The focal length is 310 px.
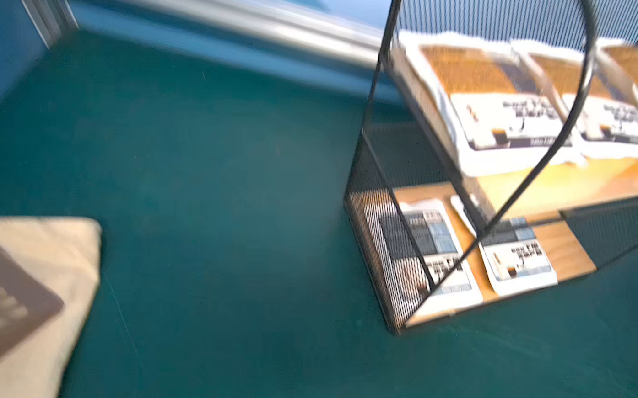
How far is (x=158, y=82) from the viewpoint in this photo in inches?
16.38

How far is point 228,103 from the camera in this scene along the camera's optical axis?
409 mm

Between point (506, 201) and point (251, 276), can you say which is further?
point (251, 276)

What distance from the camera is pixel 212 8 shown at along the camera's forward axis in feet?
1.323

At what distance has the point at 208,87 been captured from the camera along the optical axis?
42.2 centimetres

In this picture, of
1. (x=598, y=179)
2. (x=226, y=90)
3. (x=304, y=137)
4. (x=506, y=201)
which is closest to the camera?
(x=506, y=201)

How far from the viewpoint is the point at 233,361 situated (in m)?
0.242

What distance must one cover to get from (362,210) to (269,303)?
0.126 m

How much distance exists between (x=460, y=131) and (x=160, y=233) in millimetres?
266

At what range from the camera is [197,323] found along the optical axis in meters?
0.257

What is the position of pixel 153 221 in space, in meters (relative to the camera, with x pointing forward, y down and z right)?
(0.306, 0.022, -0.149)

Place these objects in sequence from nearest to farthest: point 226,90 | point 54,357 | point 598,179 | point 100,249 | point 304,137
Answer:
1. point 598,179
2. point 54,357
3. point 100,249
4. point 304,137
5. point 226,90

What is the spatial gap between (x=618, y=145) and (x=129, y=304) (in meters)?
0.368

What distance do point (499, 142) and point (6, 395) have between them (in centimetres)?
34.8

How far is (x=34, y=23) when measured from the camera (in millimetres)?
435

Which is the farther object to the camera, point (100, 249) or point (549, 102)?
point (100, 249)

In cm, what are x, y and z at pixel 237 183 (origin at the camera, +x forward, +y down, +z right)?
(34.0, -1.2, -8.2)

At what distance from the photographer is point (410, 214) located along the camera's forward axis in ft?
1.047

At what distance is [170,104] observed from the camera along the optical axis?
0.395 meters

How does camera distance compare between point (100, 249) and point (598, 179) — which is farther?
point (100, 249)

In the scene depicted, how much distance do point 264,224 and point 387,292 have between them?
136mm

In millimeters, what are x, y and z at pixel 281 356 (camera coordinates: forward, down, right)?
(247, 122, -30)

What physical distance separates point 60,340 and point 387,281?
0.838 feet
